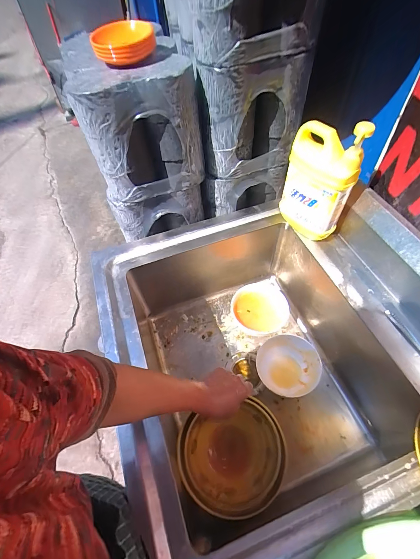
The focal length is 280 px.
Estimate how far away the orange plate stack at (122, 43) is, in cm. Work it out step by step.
Edge pixels: (90, 42), (156, 42)
Physical size ≈ 12.2 cm
Apparent size = 156 - 90 = 66 px
Distance = focal length · physical size / apparent size = 280 · 12.2 / 66 = 51.8 cm
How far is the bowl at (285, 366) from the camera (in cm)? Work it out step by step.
Edge pixels: (255, 365), (322, 365)
Physical size ≈ 16.8 cm
Apparent size = 322 - 255 = 67 px
Distance = focal length · physical size / apparent size = 280 · 16.8 / 67 = 70.2 cm
